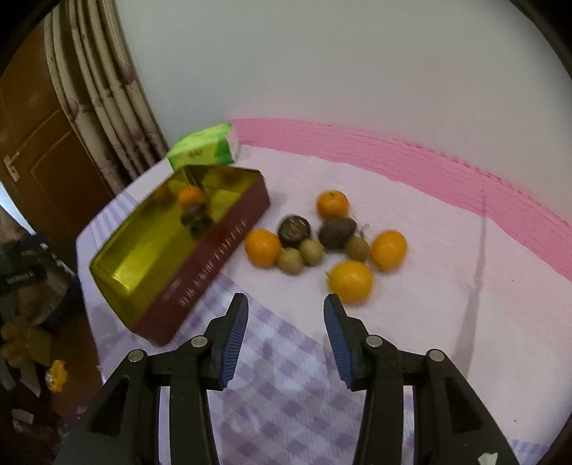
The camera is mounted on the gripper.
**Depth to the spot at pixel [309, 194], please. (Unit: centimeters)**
roughly 29.0cm

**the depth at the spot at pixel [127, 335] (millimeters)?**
roughly 195mm

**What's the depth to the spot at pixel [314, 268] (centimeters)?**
roughly 21.6cm

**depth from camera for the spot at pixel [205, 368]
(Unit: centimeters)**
roughly 6.5cm

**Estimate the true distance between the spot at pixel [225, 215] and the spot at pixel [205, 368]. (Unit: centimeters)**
roughly 17.3cm

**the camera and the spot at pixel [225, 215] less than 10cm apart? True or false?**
false

